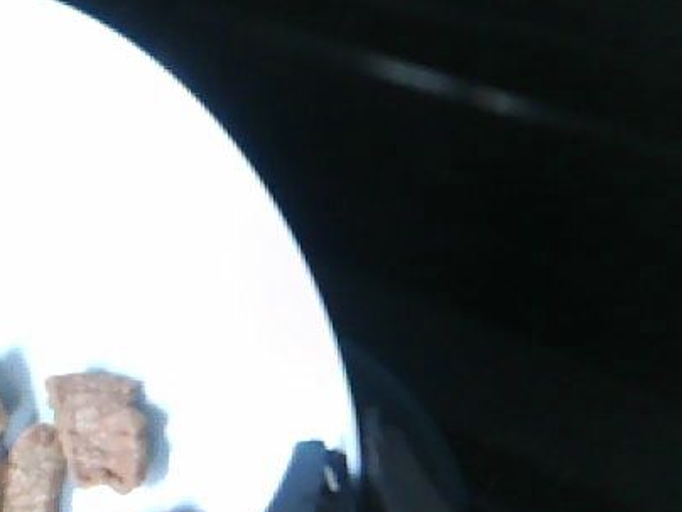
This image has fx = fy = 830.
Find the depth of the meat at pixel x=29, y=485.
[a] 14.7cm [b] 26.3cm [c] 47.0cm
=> a
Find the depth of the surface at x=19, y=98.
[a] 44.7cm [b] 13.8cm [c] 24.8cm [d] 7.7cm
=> b
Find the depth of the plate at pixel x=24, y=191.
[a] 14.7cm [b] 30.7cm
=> a
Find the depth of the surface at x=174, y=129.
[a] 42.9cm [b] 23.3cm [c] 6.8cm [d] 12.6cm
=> d
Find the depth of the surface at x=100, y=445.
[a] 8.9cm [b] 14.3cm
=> b
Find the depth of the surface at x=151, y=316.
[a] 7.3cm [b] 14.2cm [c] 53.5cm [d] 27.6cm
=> b
